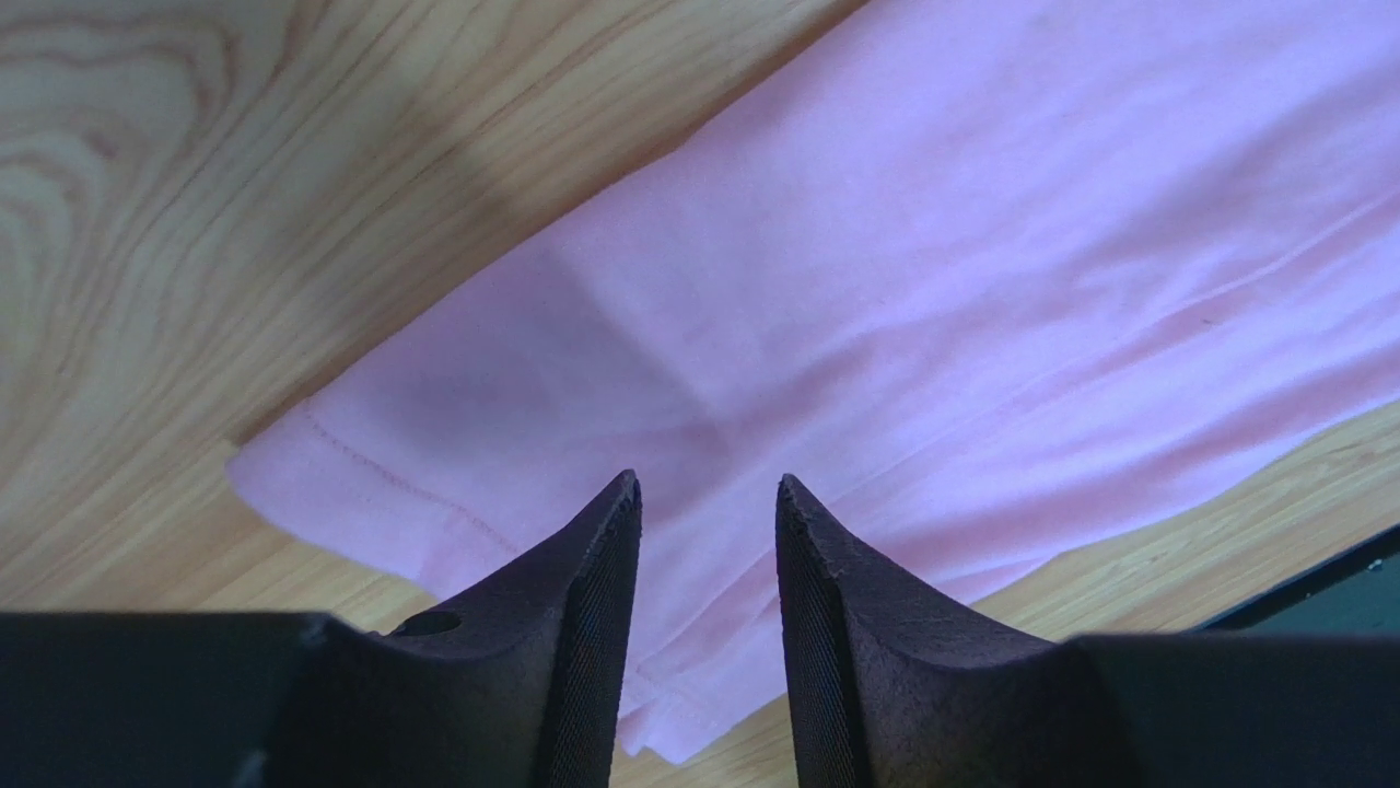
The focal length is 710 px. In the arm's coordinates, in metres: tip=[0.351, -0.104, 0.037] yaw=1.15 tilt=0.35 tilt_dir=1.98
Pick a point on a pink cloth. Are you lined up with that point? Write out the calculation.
Pink cloth: at (989, 288)
Where the gripper would land: (680, 415)
Gap right in the image ≈ 0.076 m
Gap up in the image ≈ 0.025 m
Image right, in the arm's axes = (cos(yaw), sin(yaw)) = (cos(1.15), sin(1.15)) = (0.408, 0.913)
Image up, in the arm's axes = (-sin(yaw), cos(yaw)) = (-0.913, 0.408)
Move = gap right * image right + gap up * image up = 0.076 * (0.408, 0.913) + 0.025 * (-0.913, 0.408) = (0.008, 0.080) m
New position = tip + move = (0.351, -0.104) + (0.008, 0.080) = (0.359, -0.024) m
Length of the move = sqrt(0.008^2 + 0.080^2) = 0.080 m
Lined up (within 0.02 m)? 0.080 >= 0.02, so no
